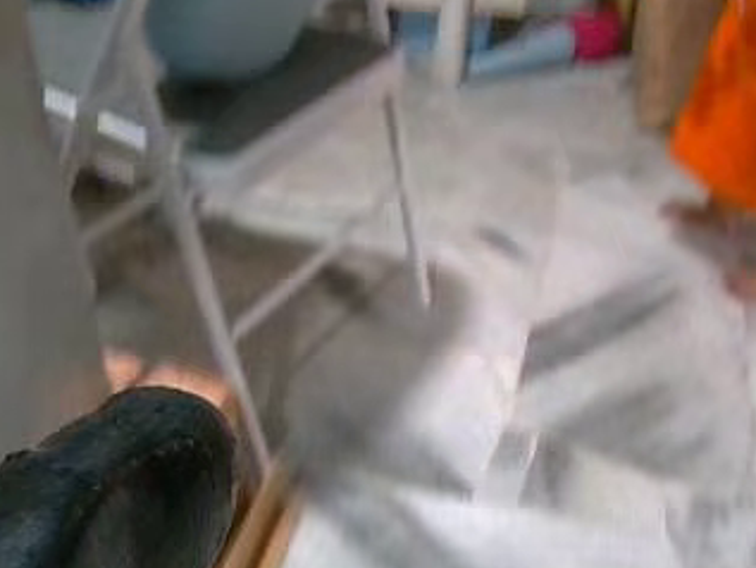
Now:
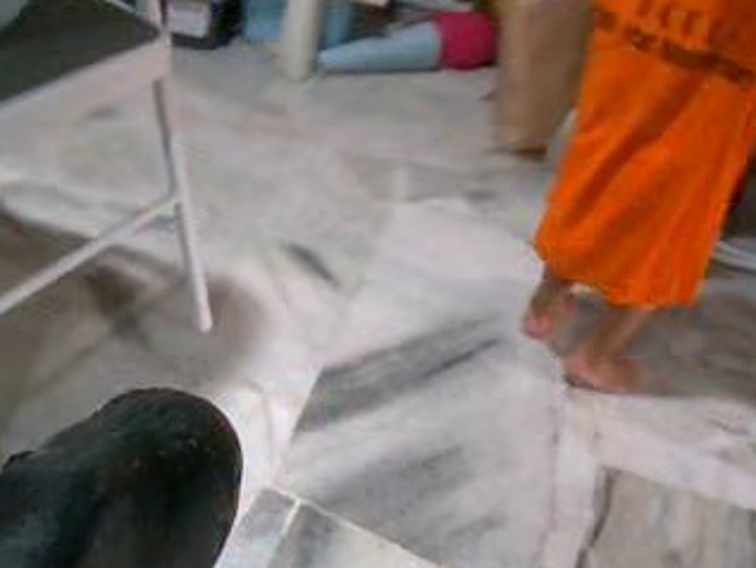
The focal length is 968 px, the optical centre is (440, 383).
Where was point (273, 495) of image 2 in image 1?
[513, 433]
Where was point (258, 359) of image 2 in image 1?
[474, 326]
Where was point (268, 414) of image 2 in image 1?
[493, 370]
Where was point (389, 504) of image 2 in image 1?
[613, 434]
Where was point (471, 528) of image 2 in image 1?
[686, 448]
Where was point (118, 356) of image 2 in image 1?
[359, 332]
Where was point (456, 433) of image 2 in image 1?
[658, 372]
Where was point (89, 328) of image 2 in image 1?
[329, 312]
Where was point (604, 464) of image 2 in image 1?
out of view
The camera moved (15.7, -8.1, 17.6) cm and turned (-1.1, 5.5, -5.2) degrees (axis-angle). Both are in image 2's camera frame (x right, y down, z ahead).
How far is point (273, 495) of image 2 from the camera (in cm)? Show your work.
Match in image 1: (513, 433)
Lens distortion: small
Corrected for the turn = (513, 433) rotated by (1.1, -5.5, 5.2) degrees = (416, 416)
Shift in x = 416 - 273 = 143 px
Pixels from centre = 416 - 440 = -24 px
Depth = (focal length * move right - pixels from centre * move ahead) / shift = (968 * 15.7 - (-24) * 17.6) / 143 = (15197.6 - (-422.4)) / 143 = 15620 / 143 = 109.2 cm
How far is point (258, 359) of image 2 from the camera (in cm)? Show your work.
Match in image 1: (474, 326)
Lens distortion: small
Corrected for the turn = (474, 326) rotated by (1.1, -5.5, 5.2) degrees = (387, 306)
Shift in x = 387 - 258 = 129 px
Pixels from centre = 387 - 440 = -53 px
Depth = (focal length * move right - pixels from centre * move ahead) / shift = (968 * 15.7 - (-53) * 17.6) / 129 = (15197.6 - (-932.8)) / 129 = 16130.4 / 129 = 125.0 cm
